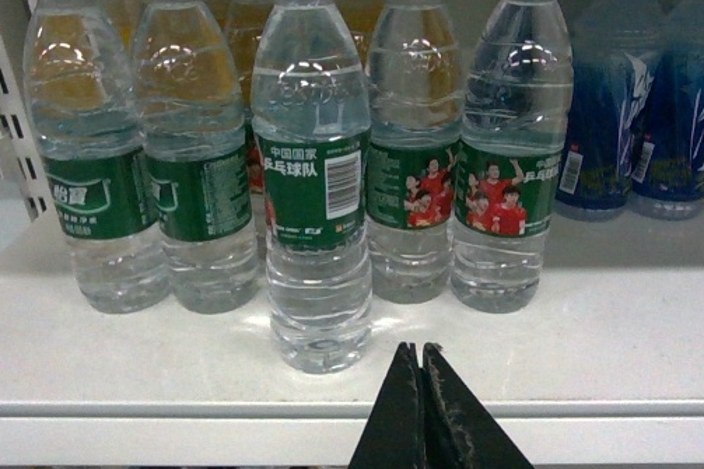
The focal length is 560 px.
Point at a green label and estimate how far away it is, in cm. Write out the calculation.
Location: (102, 202)
Opposite edges: (54, 202), (148, 187)
Size in the image = √((148 - 54)² + (202 - 187)²) = 95 px
Actual size ≈ 5.7 cm
Distance from the camera = focal length · actual size / size in the image = 560 · 5.7 / 95 = 33.6 cm
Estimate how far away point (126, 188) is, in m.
0.343
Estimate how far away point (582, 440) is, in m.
0.311
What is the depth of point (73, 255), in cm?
36.3
